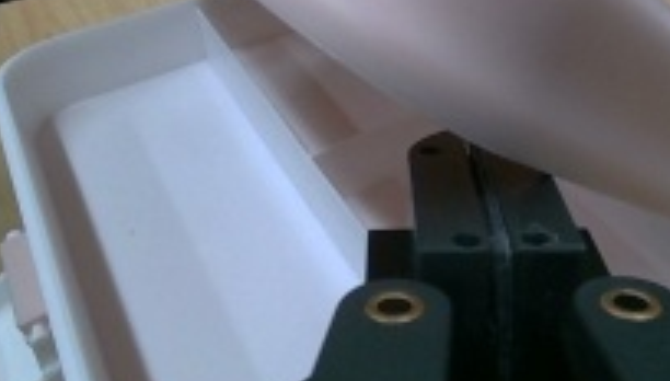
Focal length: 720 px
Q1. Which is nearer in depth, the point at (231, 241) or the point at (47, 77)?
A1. the point at (231, 241)

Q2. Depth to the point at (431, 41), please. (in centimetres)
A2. 7.4 centimetres

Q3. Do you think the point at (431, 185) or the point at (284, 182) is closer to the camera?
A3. the point at (431, 185)

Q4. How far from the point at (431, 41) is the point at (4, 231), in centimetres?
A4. 36.9 centimetres

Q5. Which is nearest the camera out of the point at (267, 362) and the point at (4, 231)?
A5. the point at (267, 362)

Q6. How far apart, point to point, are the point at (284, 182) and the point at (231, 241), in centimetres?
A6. 2.7 centimetres

